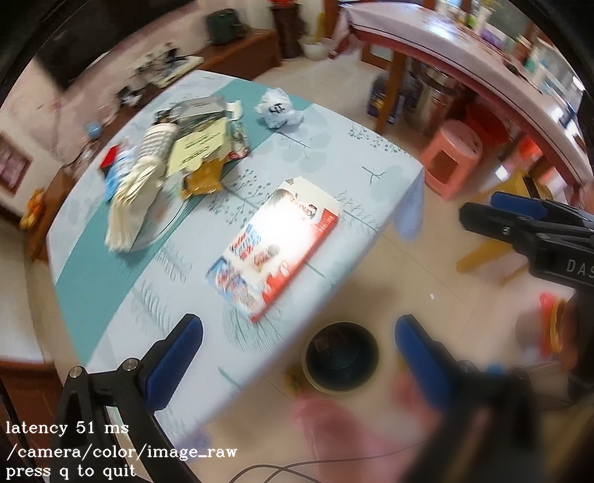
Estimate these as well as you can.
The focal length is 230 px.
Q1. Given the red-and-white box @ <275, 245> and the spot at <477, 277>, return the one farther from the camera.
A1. the spot at <477, 277>

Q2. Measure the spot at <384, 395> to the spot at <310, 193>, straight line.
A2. approx. 34.9 inches

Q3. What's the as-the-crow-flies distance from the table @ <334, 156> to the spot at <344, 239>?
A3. approx. 5.1 inches

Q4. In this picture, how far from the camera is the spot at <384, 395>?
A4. approx. 29.9 inches

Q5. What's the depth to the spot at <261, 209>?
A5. approx. 11.1 inches

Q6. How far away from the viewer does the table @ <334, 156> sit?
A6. approx. 12.3 inches

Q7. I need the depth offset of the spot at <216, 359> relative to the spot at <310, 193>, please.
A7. approx. -1.7 inches

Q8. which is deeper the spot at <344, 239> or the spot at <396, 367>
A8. the spot at <396, 367>

